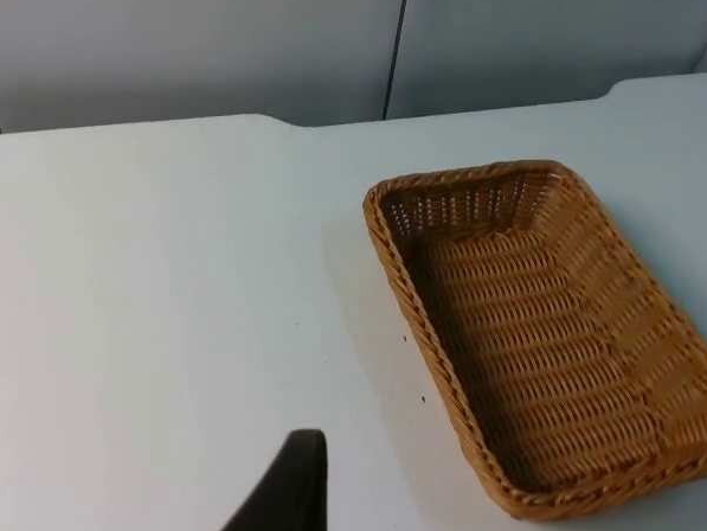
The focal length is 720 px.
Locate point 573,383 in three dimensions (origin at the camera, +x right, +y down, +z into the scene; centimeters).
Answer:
(16.4, 8.8, 54.2)

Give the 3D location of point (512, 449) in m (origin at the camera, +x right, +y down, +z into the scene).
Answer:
(0.110, 0.127, 0.502)

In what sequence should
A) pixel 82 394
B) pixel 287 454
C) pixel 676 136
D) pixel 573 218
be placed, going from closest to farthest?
pixel 287 454
pixel 82 394
pixel 573 218
pixel 676 136

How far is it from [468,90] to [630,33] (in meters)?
0.194

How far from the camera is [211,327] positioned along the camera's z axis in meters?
0.556

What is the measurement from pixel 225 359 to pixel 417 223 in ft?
0.648

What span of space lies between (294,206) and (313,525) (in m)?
0.574

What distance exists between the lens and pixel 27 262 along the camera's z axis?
1.905 feet

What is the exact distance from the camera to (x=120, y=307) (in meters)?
0.561

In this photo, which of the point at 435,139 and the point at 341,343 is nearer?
the point at 341,343

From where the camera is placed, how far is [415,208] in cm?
60.6

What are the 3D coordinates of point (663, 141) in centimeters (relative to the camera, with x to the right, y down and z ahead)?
(32.4, -12.9, 76.2)

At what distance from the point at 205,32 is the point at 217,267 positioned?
0.801 feet

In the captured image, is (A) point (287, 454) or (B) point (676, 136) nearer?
(A) point (287, 454)

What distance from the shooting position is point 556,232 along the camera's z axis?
0.635m

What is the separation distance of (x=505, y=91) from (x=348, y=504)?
546 millimetres

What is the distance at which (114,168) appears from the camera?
65.9cm

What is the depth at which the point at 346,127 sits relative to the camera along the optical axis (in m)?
0.730

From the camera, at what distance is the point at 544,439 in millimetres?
510

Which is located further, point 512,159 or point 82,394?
point 512,159

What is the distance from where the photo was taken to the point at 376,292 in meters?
0.594

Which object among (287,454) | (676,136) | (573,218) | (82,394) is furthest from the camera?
(676,136)

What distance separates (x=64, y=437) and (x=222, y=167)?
0.936 ft
